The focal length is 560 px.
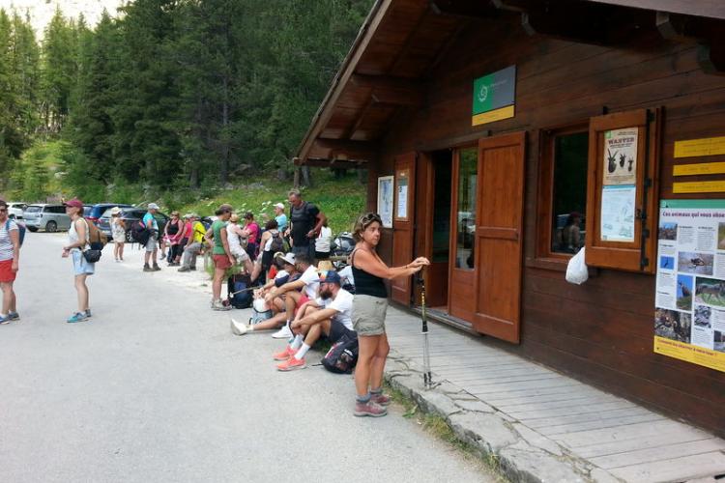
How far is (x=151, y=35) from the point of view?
1523 inches

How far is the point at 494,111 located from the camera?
676cm

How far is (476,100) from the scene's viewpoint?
7.16m

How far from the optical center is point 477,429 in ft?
13.7

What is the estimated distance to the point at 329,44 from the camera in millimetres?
22328

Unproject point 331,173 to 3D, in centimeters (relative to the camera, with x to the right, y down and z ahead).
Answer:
(-178, -386, 3148)

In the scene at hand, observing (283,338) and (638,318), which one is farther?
(283,338)

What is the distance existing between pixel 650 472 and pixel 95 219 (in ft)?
85.3

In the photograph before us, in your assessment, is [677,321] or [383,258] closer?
[677,321]

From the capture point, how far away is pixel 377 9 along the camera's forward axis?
691cm

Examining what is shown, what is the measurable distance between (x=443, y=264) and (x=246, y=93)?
2551 centimetres

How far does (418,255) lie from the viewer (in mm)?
8805

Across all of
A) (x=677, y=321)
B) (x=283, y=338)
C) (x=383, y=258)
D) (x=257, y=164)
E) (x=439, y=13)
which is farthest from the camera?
(x=257, y=164)

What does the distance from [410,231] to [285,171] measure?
24225 millimetres

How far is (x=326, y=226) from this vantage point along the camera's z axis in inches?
426

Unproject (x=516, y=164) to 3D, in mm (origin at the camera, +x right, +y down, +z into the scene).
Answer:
(1741, -868, 6281)

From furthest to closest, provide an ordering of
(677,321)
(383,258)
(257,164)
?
(257,164), (383,258), (677,321)

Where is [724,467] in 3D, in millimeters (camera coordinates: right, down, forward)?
(2349, 1465, 3609)

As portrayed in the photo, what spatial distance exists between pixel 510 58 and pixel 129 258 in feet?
53.2

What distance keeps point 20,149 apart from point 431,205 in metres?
60.6

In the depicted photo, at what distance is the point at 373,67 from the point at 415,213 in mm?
2320

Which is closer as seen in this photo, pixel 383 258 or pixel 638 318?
pixel 638 318

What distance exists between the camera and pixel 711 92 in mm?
4148
